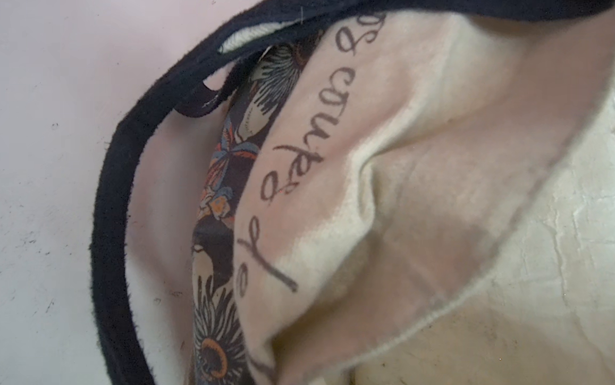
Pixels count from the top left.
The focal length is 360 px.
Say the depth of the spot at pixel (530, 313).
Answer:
25 cm.
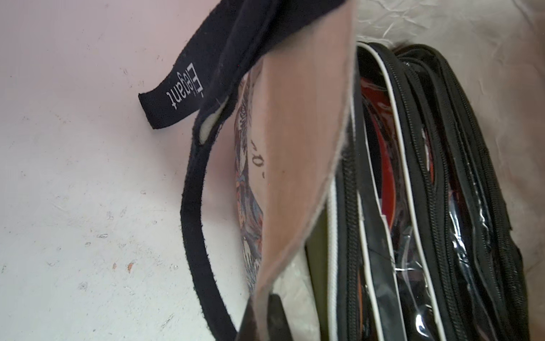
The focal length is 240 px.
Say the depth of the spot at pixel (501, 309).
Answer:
18 cm.
